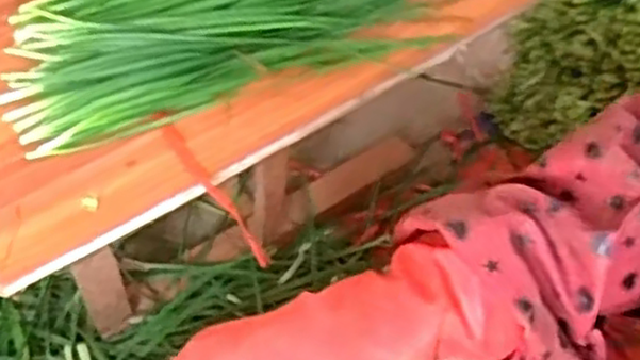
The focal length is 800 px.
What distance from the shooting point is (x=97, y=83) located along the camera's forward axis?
0.64 meters

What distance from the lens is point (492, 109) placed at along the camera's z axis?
1.02 m

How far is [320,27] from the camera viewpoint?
692mm

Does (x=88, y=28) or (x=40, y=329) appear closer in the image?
(x=88, y=28)

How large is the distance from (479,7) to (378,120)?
0.893 feet

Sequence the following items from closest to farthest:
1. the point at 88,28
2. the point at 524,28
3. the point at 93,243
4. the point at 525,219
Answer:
the point at 525,219, the point at 93,243, the point at 88,28, the point at 524,28

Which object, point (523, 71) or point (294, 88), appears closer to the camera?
point (294, 88)

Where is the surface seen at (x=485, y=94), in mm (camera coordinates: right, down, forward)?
(208, -109, 1033)

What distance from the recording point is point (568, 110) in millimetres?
889

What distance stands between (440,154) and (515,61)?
14.1 cm

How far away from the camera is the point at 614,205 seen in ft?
1.07

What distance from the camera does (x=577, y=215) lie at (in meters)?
0.32

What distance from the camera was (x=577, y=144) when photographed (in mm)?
338

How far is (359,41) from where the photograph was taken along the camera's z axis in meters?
0.70

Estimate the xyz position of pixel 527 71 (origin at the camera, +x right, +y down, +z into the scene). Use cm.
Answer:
(23.6, -12.4, 93.4)

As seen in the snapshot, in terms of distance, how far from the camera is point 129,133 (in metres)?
0.65

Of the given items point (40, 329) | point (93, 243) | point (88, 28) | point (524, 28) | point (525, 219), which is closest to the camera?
point (525, 219)

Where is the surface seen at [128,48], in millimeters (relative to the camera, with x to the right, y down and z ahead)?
(-160, -110, 653)

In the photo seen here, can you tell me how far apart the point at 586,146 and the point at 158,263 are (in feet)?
1.95

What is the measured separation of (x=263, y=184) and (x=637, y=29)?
0.38 m

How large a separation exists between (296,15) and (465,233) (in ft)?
1.37

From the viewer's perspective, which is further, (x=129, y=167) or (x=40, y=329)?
(x=40, y=329)

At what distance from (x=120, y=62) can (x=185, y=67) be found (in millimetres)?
54
